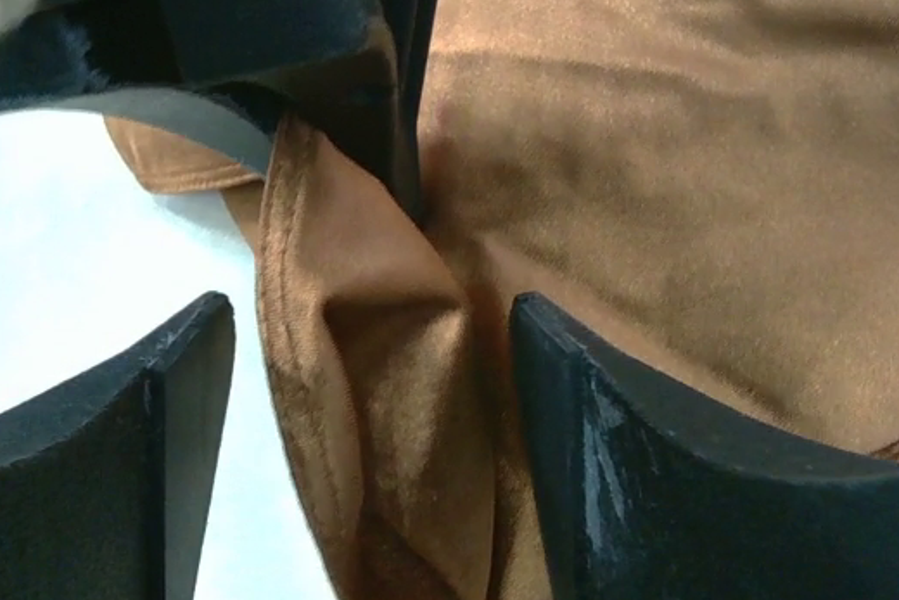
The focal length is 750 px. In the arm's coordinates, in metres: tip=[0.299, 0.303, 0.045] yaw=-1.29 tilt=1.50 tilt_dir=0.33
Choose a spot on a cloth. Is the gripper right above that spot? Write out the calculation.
Cloth: at (759, 113)
Going straight down, the gripper lands at: (370, 307)
Error right in the picture ≈ 0.077 m
Error up in the picture ≈ 0.038 m
Picture right, in the arm's axes = (cos(yaw), sin(yaw)) = (cos(-1.29), sin(-1.29)) = (0.277, -0.961)
Picture up, in the arm's axes = (-sin(yaw), cos(yaw)) = (0.961, 0.277)
Move = error right × picture right + error up × picture up = 0.077 × (0.277, -0.961) + 0.038 × (0.961, 0.277) = (0.058, -0.063) m
New position = tip + move = (0.299, 0.303) + (0.058, -0.063) = (0.357, 0.240) m
Length of the move = √(0.058² + (-0.063)²) = 0.086 m
Lined up (within 0.02 m)? 0.086 ≥ 0.02, so no
